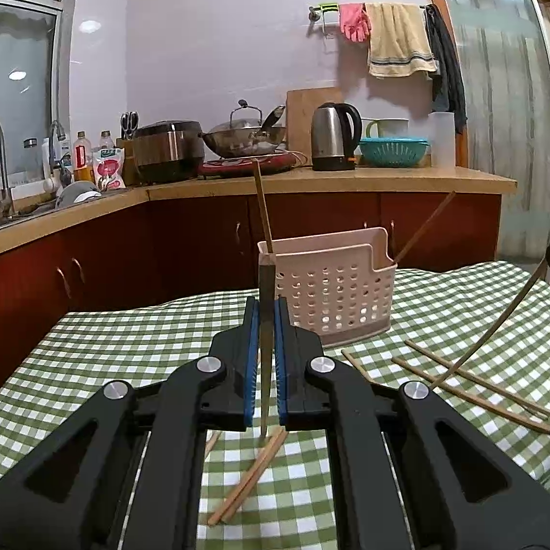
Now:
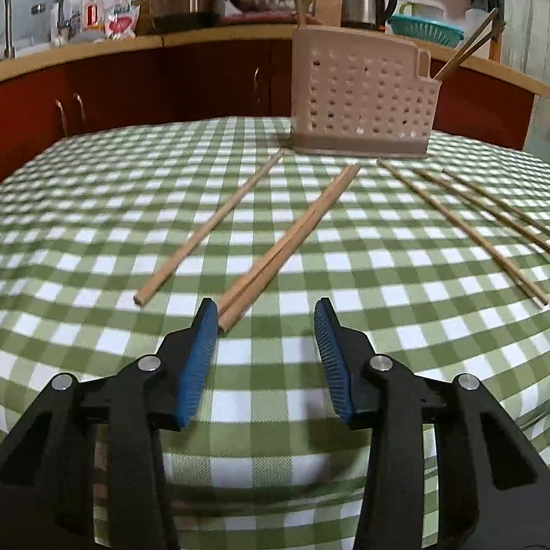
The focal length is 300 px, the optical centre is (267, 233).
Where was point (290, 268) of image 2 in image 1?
[265, 479]
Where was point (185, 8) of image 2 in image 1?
[166, 156]
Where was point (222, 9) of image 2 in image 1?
[200, 152]
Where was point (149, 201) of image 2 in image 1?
hidden
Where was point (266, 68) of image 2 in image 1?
[246, 222]
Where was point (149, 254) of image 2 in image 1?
hidden
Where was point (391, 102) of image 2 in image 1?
[351, 299]
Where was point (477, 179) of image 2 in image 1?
[438, 340]
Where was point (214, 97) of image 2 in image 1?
[201, 251]
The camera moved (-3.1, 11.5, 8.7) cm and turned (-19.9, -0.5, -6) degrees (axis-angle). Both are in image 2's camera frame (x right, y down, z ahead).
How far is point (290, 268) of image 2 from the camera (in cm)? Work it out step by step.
Same point in image 1: (265, 479)
Lens distortion: too large to triangulate
Estimated depth ≈ 17.0 cm
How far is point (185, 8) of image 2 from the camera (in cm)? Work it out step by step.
Same point in image 1: (166, 156)
Lens distortion: too large to triangulate
Estimated depth ≈ 77.5 cm
